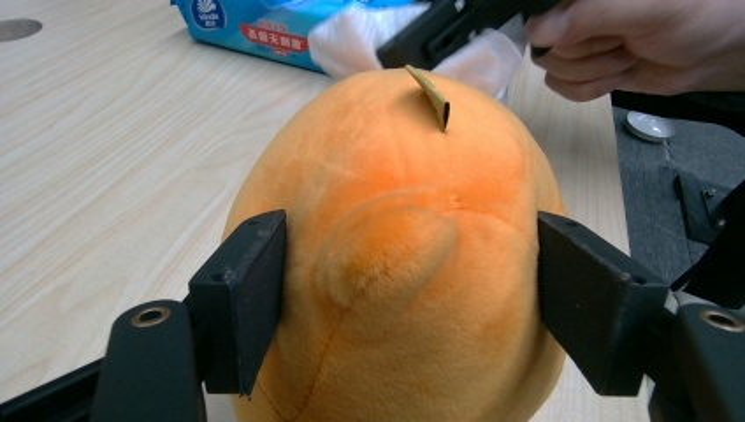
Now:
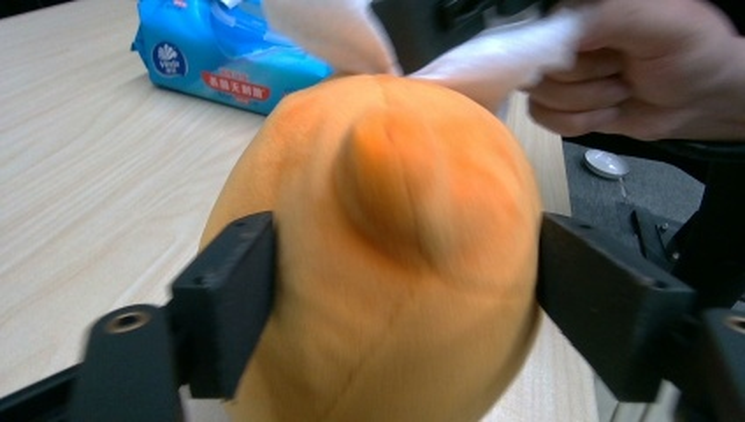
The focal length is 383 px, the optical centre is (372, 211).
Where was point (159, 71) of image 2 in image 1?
[198, 24]
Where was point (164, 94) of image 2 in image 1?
[203, 48]
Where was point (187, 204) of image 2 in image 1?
[233, 154]
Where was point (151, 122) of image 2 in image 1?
[194, 76]
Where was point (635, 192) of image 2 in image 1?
[680, 156]
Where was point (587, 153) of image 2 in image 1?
[629, 116]
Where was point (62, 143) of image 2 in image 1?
[113, 96]
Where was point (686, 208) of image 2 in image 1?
[736, 173]
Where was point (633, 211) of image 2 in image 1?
[676, 176]
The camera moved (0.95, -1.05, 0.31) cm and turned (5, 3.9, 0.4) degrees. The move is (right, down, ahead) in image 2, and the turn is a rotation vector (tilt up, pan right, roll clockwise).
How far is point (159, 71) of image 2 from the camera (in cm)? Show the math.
Same point in image 1: (198, 24)
Lens distortion: small
Without the rotation = (198, 24) rotated by (-5, -3.9, -0.4) degrees = (172, 60)
Parallax in x = 172 - 159 = 13 px
Pixels from centre = 172 - 372 = -200 px
Depth = (focal length · move right - pixels from centre · move ahead) / parallax = (383 · 0.95 - (-200) · 0.31) / 13 = (363.85 - (-62)) / 13 = 425.85 / 13 = 32.8 cm
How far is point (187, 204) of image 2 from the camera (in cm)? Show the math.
Same point in image 1: (233, 154)
Lens distortion: small
Without the rotation = (233, 154) rotated by (-5, -3.9, -0.4) degrees = (204, 188)
Parallax in x = 204 - 187 = 17 px
Pixels from centre = 204 - 372 = -168 px
Depth = (focal length · move right - pixels from centre · move ahead) / parallax = (383 · 0.95 - (-168) · 0.31) / 17 = (363.85 - (-52.08)) / 17 = 415.93 / 17 = 24.5 cm
